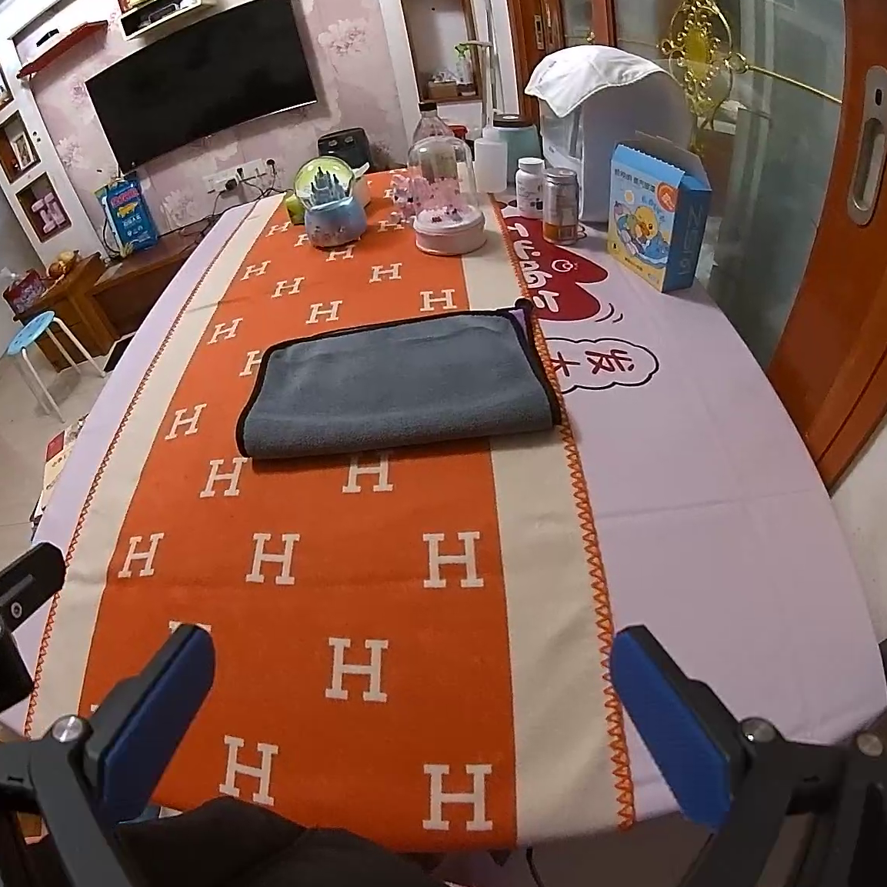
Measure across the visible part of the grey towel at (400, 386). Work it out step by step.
Real size ~ 30.3 cm
Edges: (241, 413), (541, 363)
Size in pixels = sqrt((541 - 241)**2 + (413 - 363)**2) = 304 px
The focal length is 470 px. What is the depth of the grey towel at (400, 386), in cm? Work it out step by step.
Depth = focal length * real size / size in pixels = 470 * 30.3 / 304 = 46.8 cm
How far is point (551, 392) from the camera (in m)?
0.40
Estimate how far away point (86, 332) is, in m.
2.05
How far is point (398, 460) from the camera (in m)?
0.42
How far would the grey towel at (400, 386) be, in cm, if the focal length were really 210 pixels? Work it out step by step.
Depth = focal length * real size / size in pixels = 210 * 30.3 / 304 = 20.9 cm
